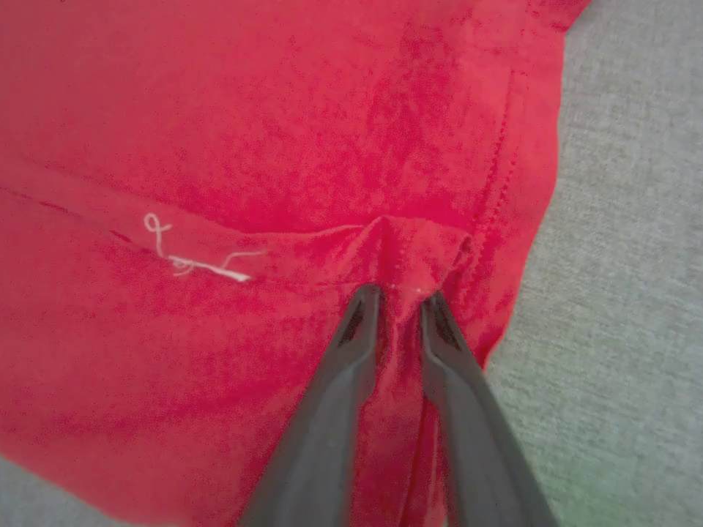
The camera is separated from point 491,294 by 93 mm.
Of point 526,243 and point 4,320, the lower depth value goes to point 526,243.
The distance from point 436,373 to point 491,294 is 30 mm.
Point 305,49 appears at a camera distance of 123 mm.
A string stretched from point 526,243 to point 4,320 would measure 160 mm.
